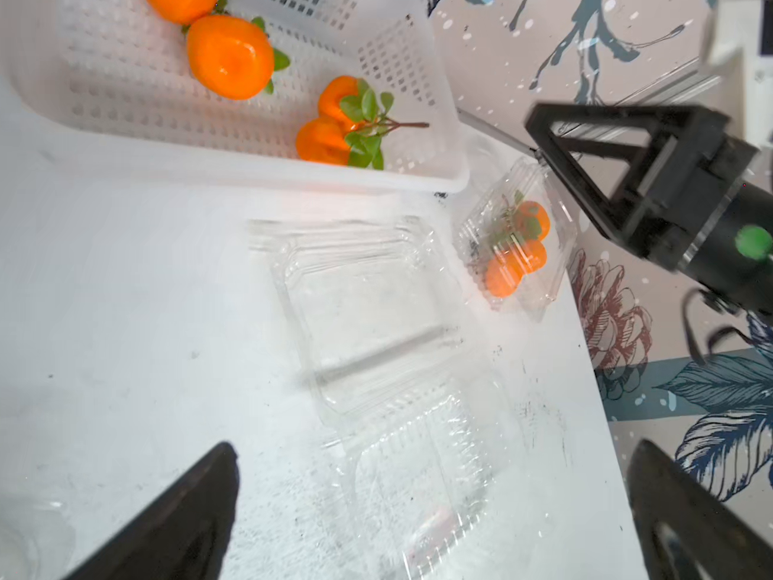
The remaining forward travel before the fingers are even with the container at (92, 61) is 24.6 cm.
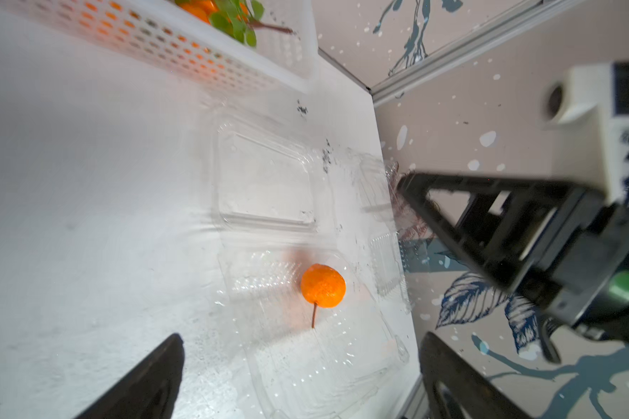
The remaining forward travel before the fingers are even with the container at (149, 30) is 15.2 cm.
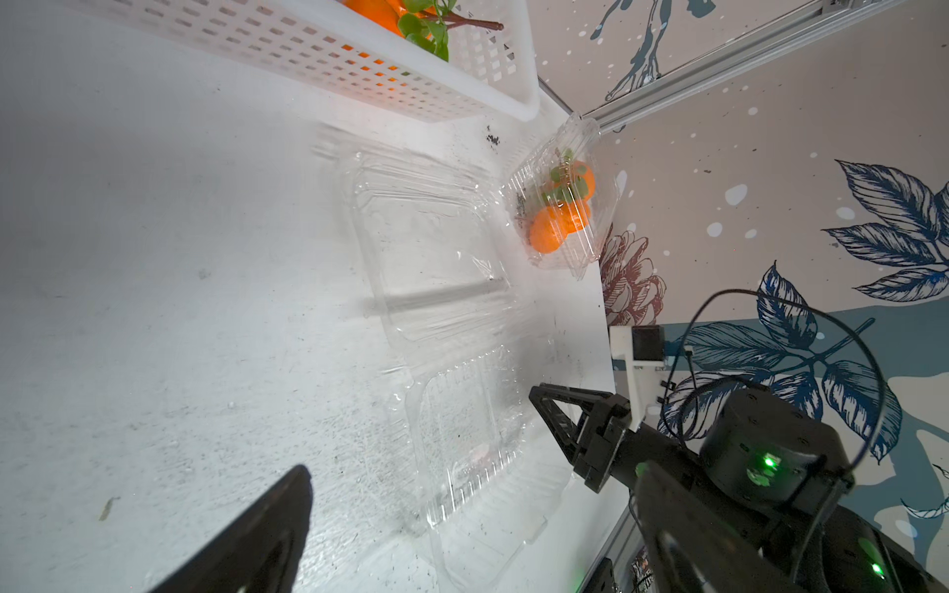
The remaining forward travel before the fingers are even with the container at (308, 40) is 15.5 cm.
